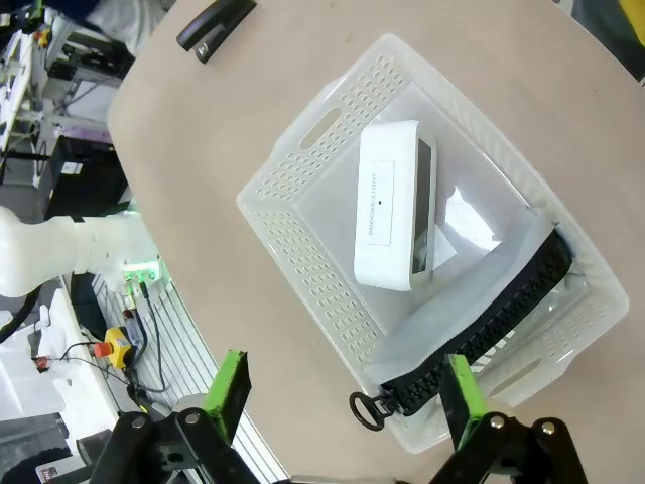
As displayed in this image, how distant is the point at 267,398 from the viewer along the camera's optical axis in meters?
0.391

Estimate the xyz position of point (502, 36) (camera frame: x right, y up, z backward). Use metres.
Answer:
(0.158, 0.189, -0.257)

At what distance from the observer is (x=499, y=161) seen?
259 millimetres

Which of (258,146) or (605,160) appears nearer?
(605,160)

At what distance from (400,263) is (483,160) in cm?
11.4

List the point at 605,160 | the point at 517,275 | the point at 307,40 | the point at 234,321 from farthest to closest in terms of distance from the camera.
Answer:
the point at 234,321, the point at 307,40, the point at 605,160, the point at 517,275

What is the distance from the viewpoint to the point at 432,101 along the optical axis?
0.935 feet

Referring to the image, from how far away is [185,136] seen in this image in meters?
0.393

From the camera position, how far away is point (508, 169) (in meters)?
0.255

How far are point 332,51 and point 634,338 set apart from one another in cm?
39.4

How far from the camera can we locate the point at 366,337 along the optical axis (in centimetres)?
30.4

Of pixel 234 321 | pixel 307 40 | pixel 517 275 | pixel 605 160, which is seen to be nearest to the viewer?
pixel 517 275

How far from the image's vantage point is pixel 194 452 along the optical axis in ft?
0.264

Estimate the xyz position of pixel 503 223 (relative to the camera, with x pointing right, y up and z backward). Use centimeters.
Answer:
(15.0, 2.3, -27.8)

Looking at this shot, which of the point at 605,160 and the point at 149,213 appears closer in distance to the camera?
the point at 605,160

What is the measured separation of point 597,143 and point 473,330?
0.198 meters

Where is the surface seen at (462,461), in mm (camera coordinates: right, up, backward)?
(34, -52, -75)

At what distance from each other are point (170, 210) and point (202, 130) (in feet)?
0.339

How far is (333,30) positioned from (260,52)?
0.272 ft

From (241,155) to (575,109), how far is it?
32.6 cm

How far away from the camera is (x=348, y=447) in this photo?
35.9 cm

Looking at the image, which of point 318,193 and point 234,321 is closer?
point 318,193

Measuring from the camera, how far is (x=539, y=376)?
0.217 metres
